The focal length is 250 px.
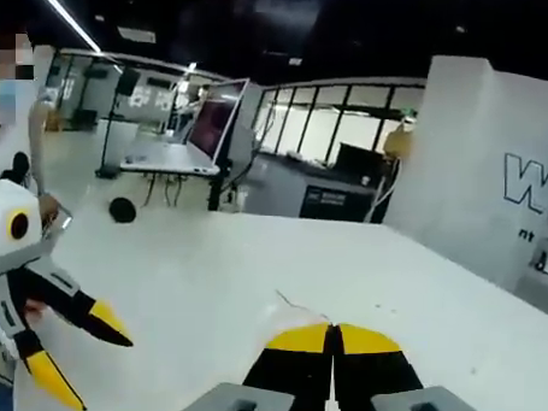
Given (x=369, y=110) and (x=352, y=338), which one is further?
(x=369, y=110)

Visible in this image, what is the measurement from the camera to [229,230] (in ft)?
2.114

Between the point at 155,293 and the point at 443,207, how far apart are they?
2.648 m

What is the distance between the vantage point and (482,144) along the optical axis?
1865mm

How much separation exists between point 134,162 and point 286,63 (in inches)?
16.84

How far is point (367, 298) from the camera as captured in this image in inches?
18.41

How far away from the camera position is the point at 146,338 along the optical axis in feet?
0.852

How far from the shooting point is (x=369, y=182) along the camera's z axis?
2.693 meters

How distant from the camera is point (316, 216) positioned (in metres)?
2.471

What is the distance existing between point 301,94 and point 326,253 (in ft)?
17.577

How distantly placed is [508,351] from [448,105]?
2675mm

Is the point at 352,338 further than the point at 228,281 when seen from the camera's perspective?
No

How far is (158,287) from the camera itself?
0.360m

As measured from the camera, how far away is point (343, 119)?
14.105 ft

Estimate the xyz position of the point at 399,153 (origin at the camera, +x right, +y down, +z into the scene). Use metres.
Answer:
(1.282, -0.549, 2.363)

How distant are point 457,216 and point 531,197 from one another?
85.8 centimetres

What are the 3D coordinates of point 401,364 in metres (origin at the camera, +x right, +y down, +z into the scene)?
(0.039, 0.053, 0.063)

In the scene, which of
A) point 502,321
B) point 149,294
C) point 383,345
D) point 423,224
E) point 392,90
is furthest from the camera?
point 392,90

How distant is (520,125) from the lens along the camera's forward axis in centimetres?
152.9

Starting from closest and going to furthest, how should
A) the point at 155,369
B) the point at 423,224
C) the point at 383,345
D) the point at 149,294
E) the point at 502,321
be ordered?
1. the point at 383,345
2. the point at 155,369
3. the point at 149,294
4. the point at 502,321
5. the point at 423,224

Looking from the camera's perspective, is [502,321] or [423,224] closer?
[502,321]

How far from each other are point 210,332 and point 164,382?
0.108 meters

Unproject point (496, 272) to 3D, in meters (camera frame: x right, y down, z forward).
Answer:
(2.074, 0.669, 1.655)
